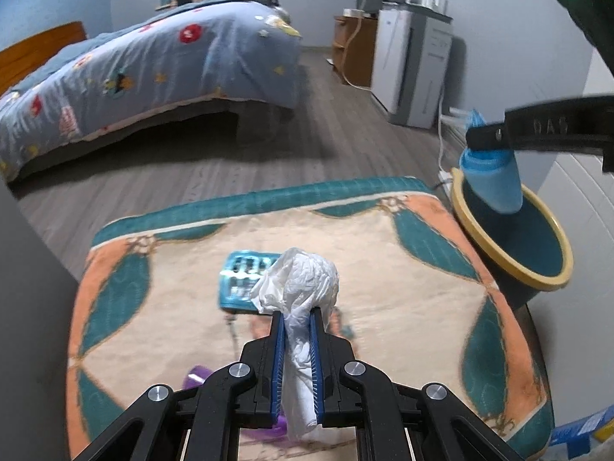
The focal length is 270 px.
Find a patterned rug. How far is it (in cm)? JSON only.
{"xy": [406, 279], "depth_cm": 26.8}
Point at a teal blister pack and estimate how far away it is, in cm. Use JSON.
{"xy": [239, 281], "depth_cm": 25.9}
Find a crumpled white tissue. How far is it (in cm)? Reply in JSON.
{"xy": [300, 281], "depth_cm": 11.8}
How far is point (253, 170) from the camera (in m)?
0.790
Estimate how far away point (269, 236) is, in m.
0.305
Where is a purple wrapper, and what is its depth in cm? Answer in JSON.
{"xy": [194, 378], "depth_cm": 17.9}
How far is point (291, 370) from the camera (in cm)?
11.8
